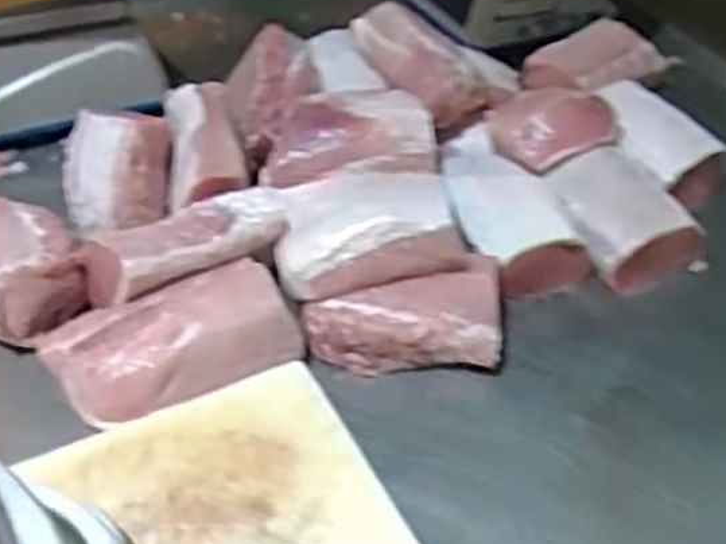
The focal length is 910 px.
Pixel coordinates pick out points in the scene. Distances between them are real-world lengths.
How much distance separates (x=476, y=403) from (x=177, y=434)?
0.833 feet

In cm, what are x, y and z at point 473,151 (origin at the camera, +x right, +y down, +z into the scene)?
(12.9, -14.1, 105.8)

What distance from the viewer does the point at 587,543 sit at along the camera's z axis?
69.4cm

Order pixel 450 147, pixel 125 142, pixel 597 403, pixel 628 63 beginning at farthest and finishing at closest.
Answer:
pixel 628 63, pixel 450 147, pixel 125 142, pixel 597 403

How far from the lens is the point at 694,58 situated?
131.6cm

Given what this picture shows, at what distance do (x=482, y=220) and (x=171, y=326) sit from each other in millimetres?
329

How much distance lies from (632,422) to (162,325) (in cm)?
41.2

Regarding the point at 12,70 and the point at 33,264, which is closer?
the point at 33,264

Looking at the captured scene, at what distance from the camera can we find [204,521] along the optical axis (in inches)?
27.48

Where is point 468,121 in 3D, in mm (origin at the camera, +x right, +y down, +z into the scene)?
(123, -175, 1058)

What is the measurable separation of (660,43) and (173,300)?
0.90 metres

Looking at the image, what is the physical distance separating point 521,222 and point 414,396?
0.763ft

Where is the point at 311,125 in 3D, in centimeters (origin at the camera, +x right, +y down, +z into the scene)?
(-5.2, -15.1, 95.7)

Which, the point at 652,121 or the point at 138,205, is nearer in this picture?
the point at 138,205

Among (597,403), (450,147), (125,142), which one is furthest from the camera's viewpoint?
(450,147)

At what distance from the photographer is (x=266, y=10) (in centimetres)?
146.7

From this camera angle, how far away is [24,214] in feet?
2.92

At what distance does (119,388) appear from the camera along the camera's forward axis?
2.539 feet

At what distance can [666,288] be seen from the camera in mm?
933

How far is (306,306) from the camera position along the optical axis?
2.761 ft

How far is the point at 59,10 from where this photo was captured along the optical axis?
44.18 inches

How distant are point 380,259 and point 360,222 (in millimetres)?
42

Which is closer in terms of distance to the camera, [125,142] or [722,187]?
[125,142]
